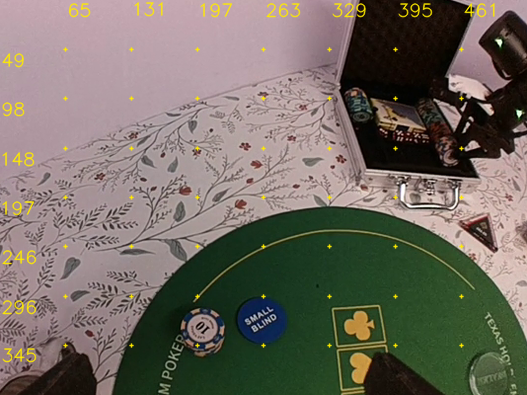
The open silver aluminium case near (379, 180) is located 16.6 inches from the end effector's fingertips.
